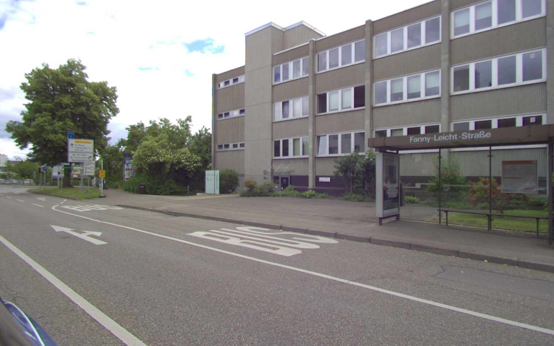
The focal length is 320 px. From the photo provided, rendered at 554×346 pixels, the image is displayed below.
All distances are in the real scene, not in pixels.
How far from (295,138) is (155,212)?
1375cm

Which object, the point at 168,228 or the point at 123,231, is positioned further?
the point at 168,228

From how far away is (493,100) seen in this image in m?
17.0

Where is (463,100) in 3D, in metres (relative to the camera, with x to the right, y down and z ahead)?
(10.76, -4.05, 17.95)

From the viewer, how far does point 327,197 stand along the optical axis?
934 inches

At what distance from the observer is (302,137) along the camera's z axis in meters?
25.9

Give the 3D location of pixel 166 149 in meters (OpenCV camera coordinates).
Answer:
(-10.33, -2.12, 29.80)

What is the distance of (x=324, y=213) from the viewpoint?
13.8 metres

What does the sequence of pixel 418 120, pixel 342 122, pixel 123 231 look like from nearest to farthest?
pixel 123 231, pixel 418 120, pixel 342 122

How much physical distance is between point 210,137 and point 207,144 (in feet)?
2.79

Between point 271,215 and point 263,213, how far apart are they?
2.37 feet

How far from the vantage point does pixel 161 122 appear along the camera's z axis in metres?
35.9

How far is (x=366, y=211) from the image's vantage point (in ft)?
50.7

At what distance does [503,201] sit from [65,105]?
128 feet

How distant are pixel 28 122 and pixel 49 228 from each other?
29.5 m

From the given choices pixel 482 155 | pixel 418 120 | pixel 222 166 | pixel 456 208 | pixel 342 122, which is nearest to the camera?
pixel 456 208

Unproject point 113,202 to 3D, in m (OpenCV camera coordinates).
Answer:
(-12.46, 2.22, 24.31)

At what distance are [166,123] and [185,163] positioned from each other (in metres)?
7.91

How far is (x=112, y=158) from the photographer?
150 ft

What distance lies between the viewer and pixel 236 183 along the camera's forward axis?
1031 inches

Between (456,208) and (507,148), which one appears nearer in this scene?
(507,148)

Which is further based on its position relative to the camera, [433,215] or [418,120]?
[418,120]

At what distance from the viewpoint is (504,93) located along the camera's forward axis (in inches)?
656
